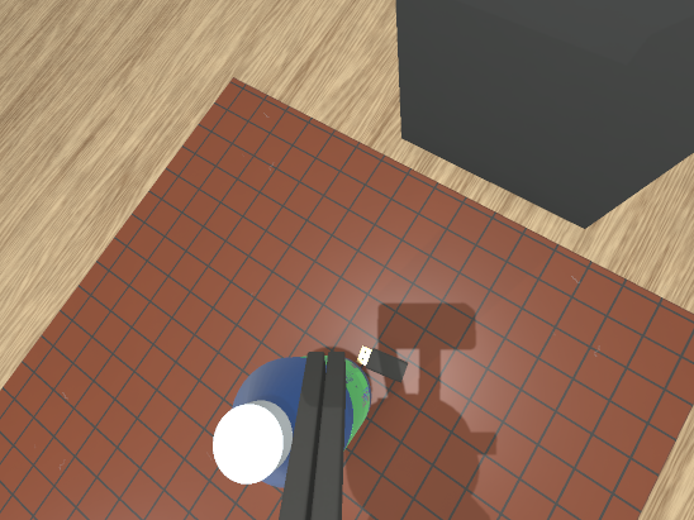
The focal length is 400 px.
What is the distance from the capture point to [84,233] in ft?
3.95

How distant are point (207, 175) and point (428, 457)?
13.16 inches

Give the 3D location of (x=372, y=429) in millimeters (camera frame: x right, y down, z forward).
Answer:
(22, 140, 330)

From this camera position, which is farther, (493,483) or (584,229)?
(584,229)

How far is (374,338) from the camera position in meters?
0.35

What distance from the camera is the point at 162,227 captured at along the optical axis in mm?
403

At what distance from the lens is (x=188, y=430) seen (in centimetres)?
35.3

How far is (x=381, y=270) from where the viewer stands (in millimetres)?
358

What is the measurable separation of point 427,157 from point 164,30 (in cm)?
100.5

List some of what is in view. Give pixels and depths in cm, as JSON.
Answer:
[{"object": "plug", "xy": [383, 363], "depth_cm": 33.2}, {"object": "bottle", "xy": [267, 429], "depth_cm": 16.3}]

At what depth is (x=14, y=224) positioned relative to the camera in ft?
4.10

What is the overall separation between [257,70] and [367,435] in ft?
3.98

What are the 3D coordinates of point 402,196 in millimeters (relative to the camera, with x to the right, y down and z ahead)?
(52, -60, 371)

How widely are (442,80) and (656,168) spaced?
0.41 meters

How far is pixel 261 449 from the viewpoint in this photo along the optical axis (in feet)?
0.53

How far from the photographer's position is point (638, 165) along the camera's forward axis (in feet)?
2.25
